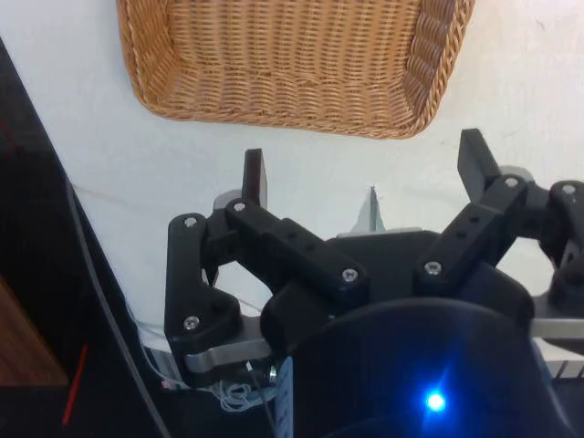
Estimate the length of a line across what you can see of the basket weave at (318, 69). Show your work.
Real span ~ 29.9 cm
Endpoints: (128, 69), (452, 69)
Apparent span = 452 - 128 = 324 px
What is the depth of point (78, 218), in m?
0.751
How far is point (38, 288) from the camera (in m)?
1.284
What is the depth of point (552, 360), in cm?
98.5
